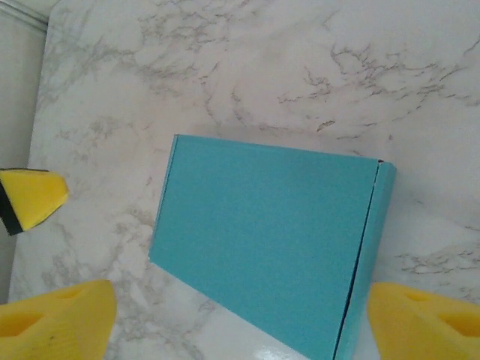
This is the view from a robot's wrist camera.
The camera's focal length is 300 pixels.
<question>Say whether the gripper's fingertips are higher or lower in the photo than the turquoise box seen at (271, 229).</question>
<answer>Lower</answer>
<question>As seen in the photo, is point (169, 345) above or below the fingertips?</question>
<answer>Below</answer>
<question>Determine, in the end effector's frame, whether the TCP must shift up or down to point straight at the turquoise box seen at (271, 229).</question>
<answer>Down</answer>
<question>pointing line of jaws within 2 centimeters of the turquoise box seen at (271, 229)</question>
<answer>No</answer>
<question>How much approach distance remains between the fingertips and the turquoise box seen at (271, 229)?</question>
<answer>Approximately 0.107 meters</answer>
